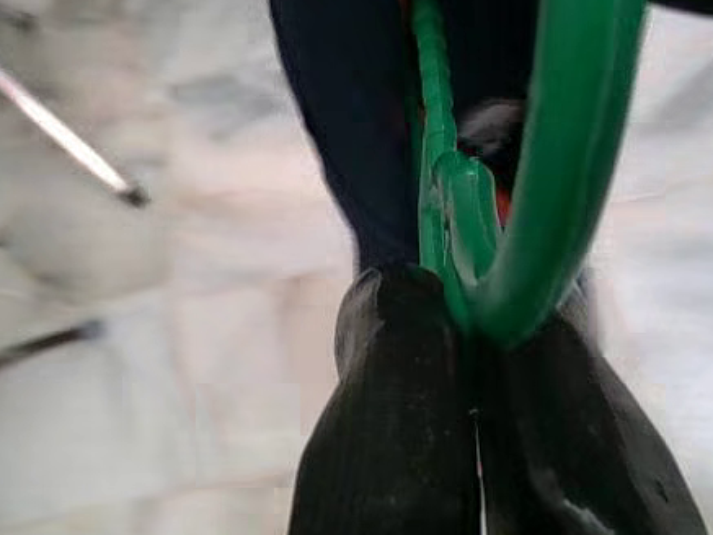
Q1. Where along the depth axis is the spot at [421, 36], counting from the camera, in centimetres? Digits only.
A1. 12.6

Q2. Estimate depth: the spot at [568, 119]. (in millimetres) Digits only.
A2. 67

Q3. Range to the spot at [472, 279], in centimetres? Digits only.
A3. 7.3

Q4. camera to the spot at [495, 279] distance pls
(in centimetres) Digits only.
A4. 6.7

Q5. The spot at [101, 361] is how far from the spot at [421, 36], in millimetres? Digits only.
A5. 940

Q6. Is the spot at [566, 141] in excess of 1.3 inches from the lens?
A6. yes

